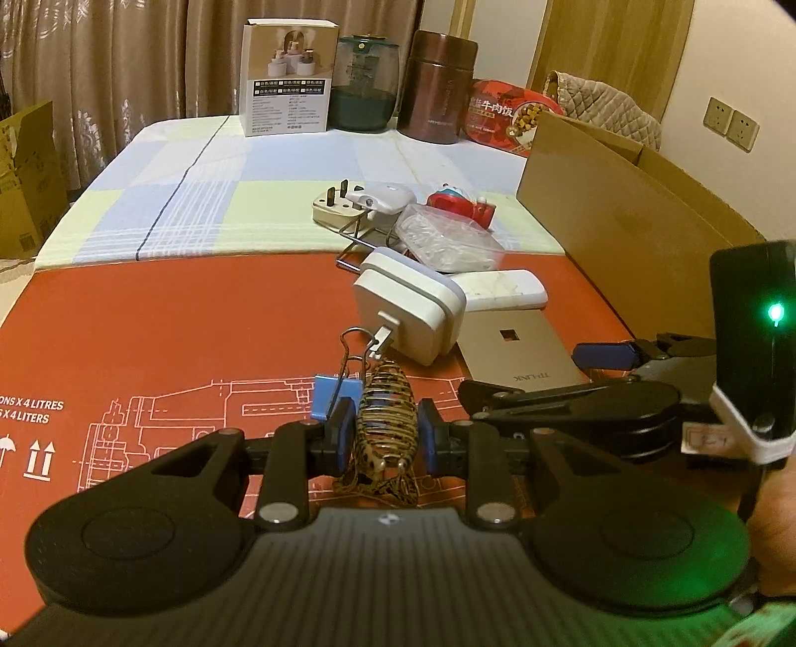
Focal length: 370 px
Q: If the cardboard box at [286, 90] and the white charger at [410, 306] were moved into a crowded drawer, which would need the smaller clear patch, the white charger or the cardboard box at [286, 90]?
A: the white charger
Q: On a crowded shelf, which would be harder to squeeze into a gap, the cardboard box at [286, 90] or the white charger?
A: the cardboard box
